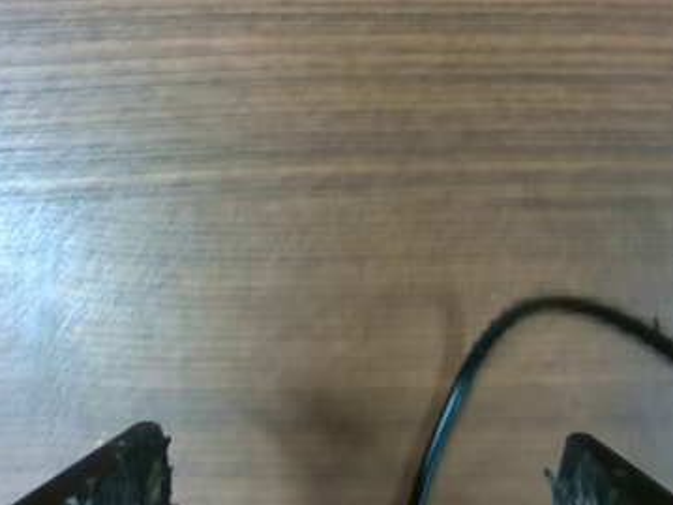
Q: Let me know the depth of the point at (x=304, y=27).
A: approx. 14.1 centimeters
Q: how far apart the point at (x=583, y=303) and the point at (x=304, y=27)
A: approx. 9.0 centimeters
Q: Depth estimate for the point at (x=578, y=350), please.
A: approx. 13.4 centimeters
